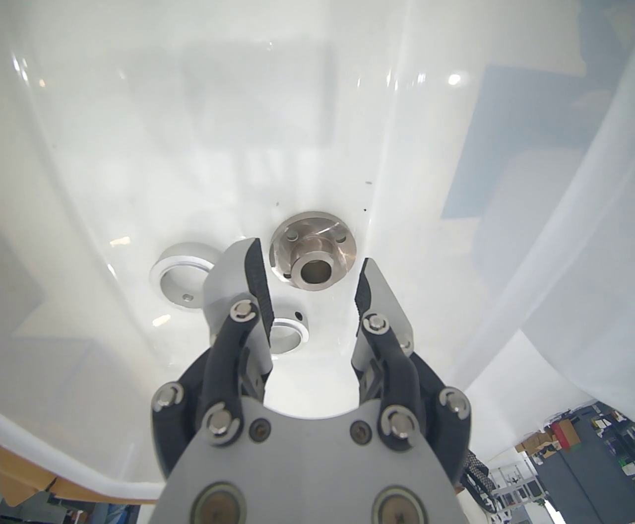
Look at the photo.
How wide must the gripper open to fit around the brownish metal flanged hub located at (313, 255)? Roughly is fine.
0.05 metres
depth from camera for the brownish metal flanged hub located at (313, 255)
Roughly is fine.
0.13 metres
